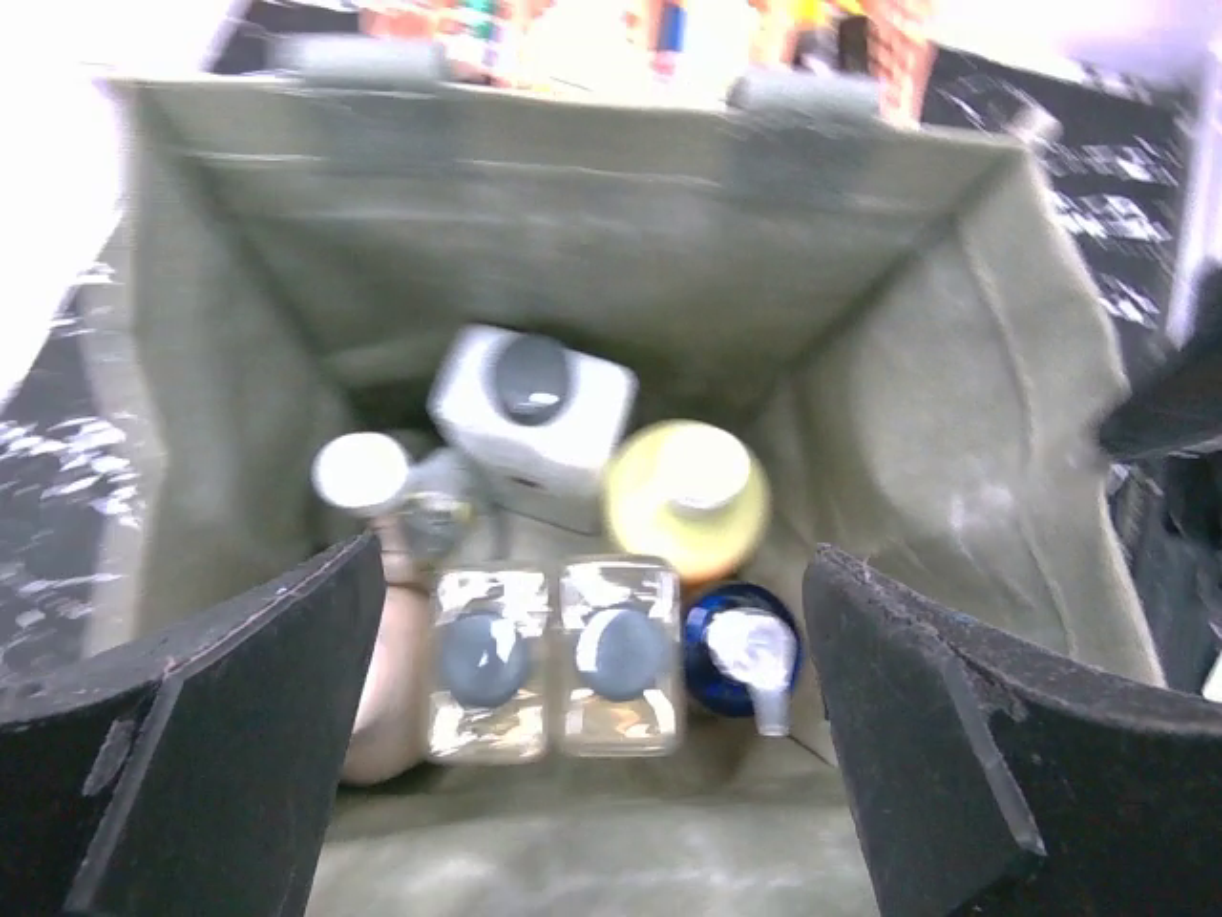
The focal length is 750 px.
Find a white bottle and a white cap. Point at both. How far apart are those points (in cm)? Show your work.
White bottle: at (537, 409), depth ~ 29.1 cm
White cap: at (363, 469), depth ~ 29.3 cm
Difference in the image plane ~ 7.2 cm
Depth difference = 29.3 - 29.1 = 0.2 cm
Straight-line distance = sqrt(difference in the image plane**2 + depth difference**2) = sqrt(7.2**2 + 0.2**2) = 7.2 cm
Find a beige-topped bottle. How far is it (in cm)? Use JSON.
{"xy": [684, 488], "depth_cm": 29.3}
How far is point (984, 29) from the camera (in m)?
0.569
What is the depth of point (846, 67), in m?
0.504
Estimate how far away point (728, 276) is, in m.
0.264
